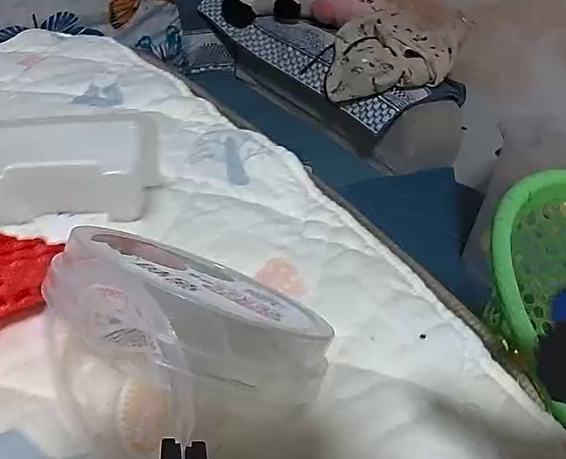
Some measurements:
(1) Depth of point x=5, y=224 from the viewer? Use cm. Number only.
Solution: 21.9
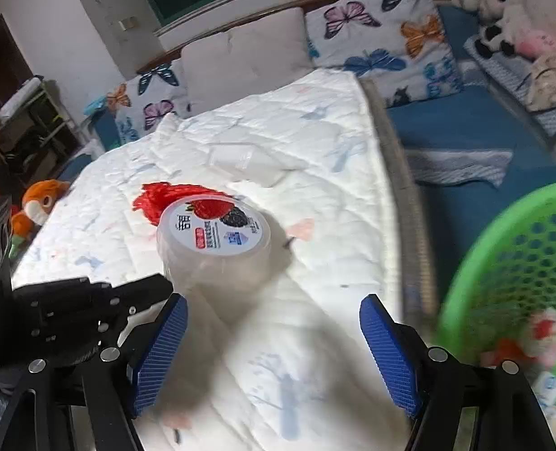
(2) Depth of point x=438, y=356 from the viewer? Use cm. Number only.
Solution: 7.1
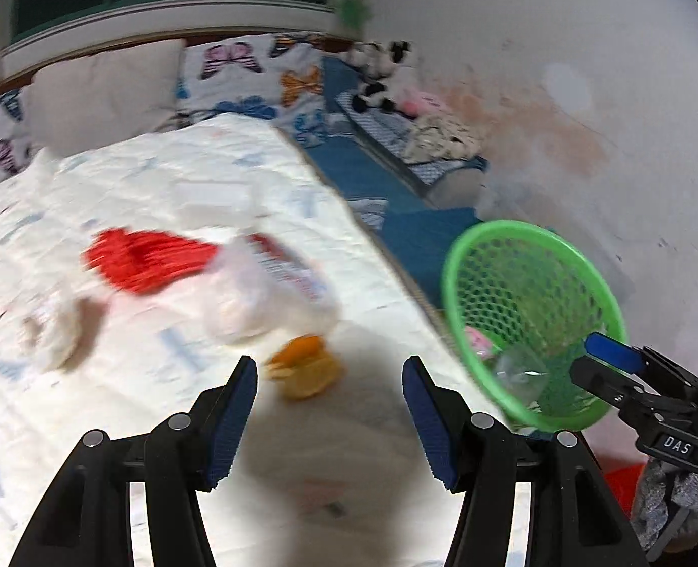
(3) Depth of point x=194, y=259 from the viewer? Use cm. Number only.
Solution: 22.5
